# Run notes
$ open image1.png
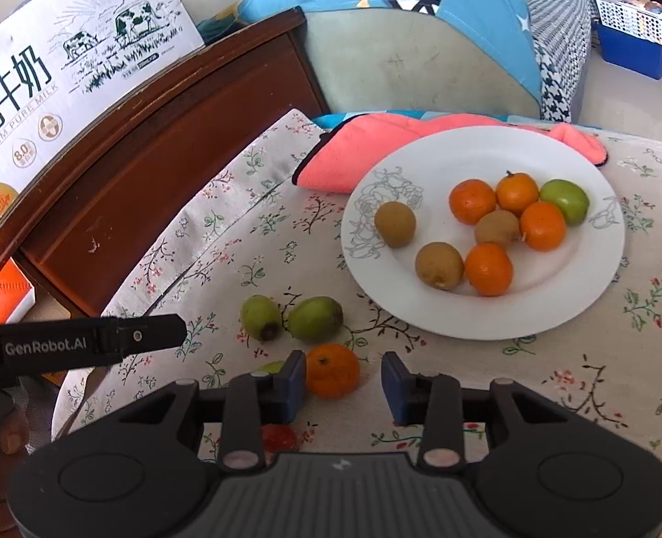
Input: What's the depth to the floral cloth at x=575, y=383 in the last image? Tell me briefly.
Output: Maybe 13.3 centimetres.
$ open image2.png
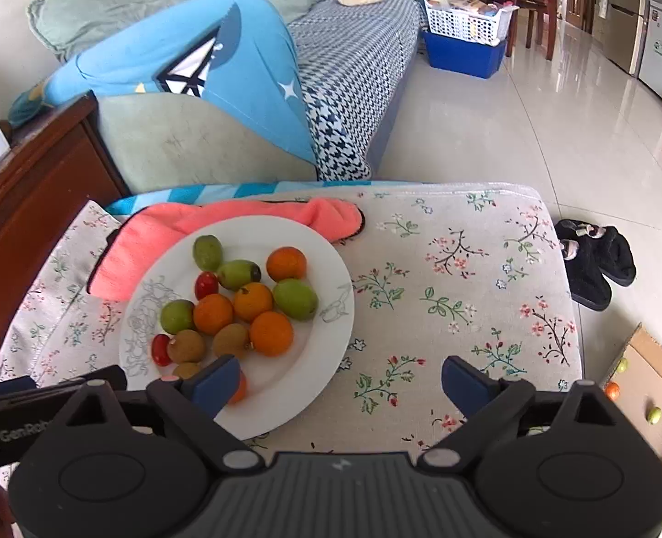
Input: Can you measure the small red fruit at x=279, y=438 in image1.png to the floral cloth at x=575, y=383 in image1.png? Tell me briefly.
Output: About 15.7 centimetres.
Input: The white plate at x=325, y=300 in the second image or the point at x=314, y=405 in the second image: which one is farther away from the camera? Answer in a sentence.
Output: The white plate at x=325, y=300 in the second image is the more distant one.
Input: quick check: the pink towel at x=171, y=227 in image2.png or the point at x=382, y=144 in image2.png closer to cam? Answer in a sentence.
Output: The pink towel at x=171, y=227 in image2.png is closest.
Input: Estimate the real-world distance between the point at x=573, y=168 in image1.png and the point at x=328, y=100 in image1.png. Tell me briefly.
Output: Best guess: 39.4 centimetres.
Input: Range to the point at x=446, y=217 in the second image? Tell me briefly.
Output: Maybe 31.8 centimetres.
